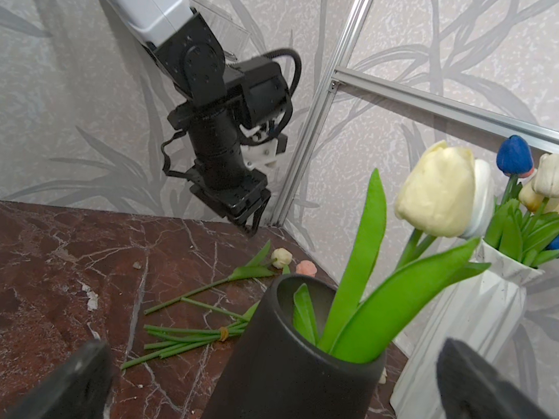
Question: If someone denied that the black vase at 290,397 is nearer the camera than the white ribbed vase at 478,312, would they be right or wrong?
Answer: wrong

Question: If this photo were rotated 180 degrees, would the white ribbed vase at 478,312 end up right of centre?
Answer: no

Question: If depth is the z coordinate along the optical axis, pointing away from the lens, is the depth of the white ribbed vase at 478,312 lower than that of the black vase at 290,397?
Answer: no

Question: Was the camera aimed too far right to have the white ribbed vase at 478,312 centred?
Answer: no

